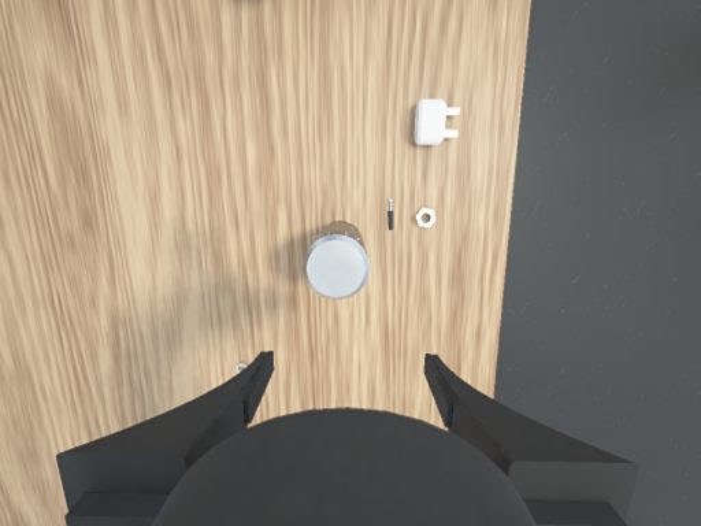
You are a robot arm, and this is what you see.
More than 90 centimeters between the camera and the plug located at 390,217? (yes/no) no
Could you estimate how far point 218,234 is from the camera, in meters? 0.376 meters
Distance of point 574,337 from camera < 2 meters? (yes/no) yes
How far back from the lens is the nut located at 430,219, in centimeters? 36.5 centimeters
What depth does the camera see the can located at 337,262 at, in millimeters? 247 millimeters
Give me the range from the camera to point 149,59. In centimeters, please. 33.7 centimeters
